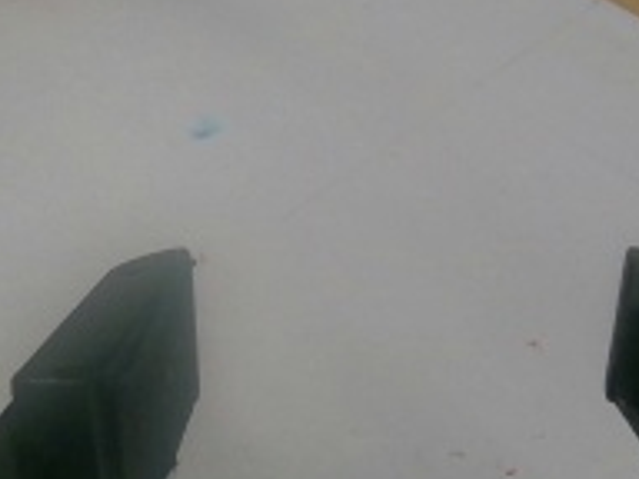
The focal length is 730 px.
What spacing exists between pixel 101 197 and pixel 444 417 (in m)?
0.118

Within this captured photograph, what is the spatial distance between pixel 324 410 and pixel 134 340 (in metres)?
0.113

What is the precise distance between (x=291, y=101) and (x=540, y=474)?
16.0 cm

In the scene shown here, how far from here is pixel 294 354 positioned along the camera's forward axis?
0.193 metres

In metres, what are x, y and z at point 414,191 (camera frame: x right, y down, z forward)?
(0.033, -0.017, 0.252)

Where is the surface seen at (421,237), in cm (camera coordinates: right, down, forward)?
(3.3, 0.0, 23.6)

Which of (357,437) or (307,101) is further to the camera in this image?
(307,101)

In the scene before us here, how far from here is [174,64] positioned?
0.275 meters

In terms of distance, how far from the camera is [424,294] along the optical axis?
218mm

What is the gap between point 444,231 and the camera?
240 millimetres

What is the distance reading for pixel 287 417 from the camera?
179mm

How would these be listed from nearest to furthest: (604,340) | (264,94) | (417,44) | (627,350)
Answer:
(627,350)
(604,340)
(264,94)
(417,44)

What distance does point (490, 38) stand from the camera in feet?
1.133

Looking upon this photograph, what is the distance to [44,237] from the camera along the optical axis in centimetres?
20.4

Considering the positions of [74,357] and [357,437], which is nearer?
[74,357]

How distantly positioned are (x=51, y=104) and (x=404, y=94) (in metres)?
0.133

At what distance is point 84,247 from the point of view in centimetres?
20.5

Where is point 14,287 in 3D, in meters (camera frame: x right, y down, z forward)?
(-0.079, 0.013, 0.190)

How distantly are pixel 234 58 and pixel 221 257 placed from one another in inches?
4.20

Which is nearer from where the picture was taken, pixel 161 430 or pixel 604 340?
pixel 161 430

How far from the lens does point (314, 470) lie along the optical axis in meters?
0.170

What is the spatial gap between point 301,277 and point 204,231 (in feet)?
0.106

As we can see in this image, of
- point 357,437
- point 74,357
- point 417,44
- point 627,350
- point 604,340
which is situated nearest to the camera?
point 74,357
